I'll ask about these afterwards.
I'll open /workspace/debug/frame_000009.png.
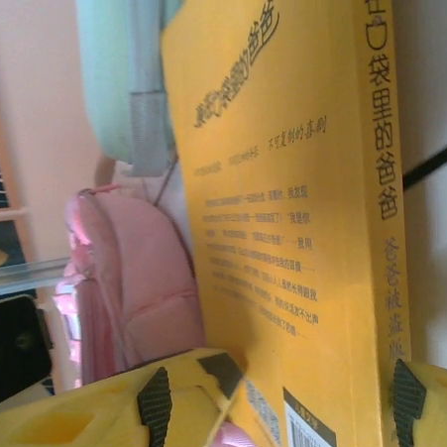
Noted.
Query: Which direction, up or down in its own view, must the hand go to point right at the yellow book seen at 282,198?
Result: Up
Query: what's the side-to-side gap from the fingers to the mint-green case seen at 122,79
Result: Left by 8.9 centimeters
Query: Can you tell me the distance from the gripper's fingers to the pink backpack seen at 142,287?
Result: 19.3 centimeters
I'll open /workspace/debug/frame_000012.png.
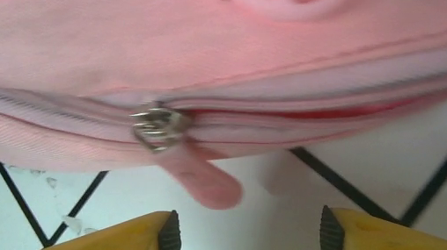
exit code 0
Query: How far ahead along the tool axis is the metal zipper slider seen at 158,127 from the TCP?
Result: 1.3 centimeters
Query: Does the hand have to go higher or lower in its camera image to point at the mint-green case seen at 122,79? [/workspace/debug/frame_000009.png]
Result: Up
